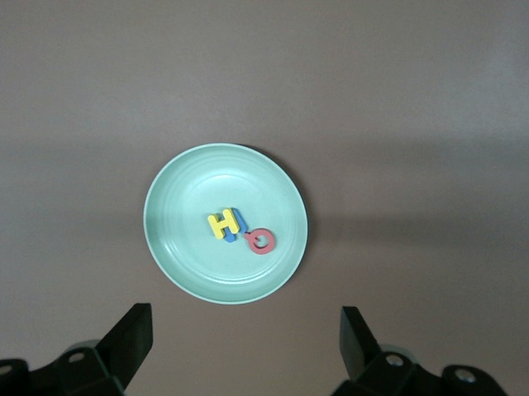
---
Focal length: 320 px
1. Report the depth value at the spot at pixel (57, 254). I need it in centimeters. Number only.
44.6
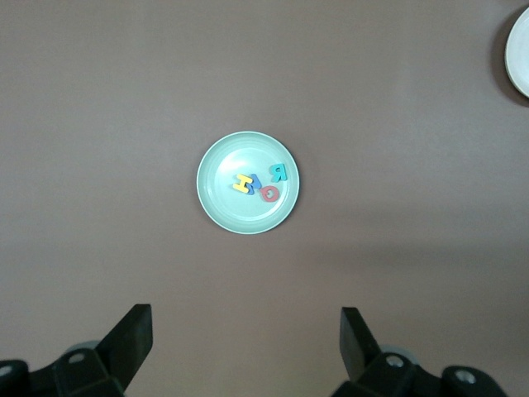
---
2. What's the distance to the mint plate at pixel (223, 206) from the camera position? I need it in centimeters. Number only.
64.5
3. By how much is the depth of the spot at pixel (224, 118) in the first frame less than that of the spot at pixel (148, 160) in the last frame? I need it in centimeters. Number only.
26.7
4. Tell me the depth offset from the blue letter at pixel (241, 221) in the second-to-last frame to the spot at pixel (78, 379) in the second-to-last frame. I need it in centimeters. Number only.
-30.2
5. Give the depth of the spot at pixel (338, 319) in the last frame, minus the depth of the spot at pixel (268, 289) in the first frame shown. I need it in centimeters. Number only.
28.0
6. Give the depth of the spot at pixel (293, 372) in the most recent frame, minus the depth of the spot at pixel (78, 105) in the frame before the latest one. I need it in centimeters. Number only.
28.7
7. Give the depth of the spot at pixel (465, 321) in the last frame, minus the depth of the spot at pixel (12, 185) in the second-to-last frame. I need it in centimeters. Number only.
23.5
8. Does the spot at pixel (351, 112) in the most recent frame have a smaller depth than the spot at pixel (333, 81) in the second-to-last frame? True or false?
False
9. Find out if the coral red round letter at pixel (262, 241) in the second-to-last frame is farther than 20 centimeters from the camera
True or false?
True
